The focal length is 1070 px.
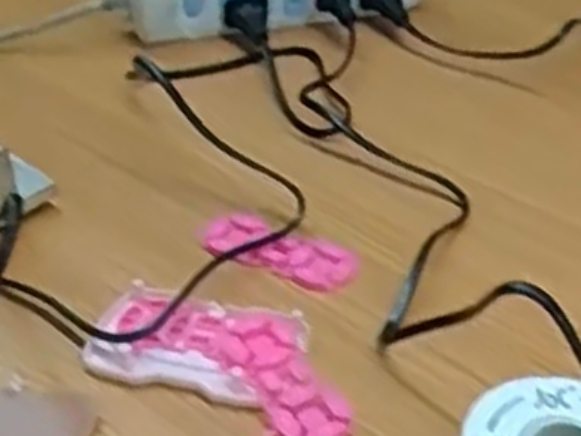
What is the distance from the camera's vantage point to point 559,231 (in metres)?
0.520

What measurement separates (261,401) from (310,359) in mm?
29

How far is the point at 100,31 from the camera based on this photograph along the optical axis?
69.1 centimetres

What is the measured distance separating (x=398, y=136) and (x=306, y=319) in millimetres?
167

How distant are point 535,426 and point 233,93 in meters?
0.341

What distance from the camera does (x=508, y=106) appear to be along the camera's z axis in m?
0.613

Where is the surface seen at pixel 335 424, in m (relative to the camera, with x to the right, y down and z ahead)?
(0.017, 0.079, 0.407)

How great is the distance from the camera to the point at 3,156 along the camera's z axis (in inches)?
20.15

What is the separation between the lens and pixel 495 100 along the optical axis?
620mm

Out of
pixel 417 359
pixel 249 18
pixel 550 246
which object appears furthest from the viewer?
pixel 249 18

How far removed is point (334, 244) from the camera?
50.4 cm

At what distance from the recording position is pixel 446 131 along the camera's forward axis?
59.2cm

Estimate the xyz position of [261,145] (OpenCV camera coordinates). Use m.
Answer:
(-0.015, -0.039, 0.572)

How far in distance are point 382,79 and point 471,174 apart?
0.102 metres

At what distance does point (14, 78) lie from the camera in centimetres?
66.9

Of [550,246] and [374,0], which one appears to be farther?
[374,0]

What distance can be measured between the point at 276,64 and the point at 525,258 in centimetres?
22.5

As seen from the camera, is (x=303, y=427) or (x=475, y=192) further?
(x=475, y=192)

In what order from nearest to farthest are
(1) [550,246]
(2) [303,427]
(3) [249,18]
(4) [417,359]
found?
1. (2) [303,427]
2. (4) [417,359]
3. (1) [550,246]
4. (3) [249,18]

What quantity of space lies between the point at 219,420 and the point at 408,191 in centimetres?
17.7

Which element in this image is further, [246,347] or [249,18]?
[249,18]

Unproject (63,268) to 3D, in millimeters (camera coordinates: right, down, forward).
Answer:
(-111, 25, 532)

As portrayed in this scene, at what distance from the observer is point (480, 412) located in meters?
0.332
